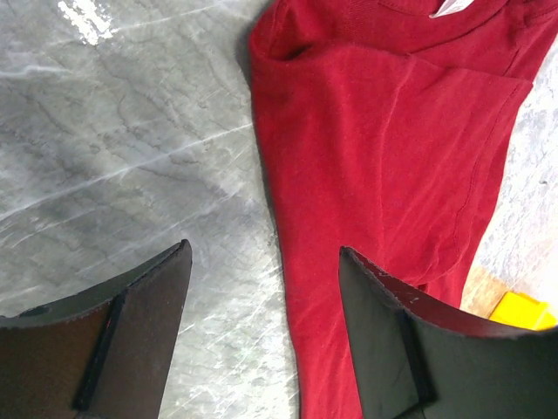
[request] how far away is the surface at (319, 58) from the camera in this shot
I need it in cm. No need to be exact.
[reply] around 15 centimetres
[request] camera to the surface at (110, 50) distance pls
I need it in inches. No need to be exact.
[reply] around 5 inches
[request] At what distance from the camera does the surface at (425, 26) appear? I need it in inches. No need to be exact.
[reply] around 8 inches
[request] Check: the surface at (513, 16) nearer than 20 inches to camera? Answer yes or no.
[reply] yes
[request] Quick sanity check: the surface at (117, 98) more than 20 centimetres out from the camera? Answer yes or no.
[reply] no
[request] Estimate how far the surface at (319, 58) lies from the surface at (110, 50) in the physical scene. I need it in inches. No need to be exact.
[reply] around 3 inches
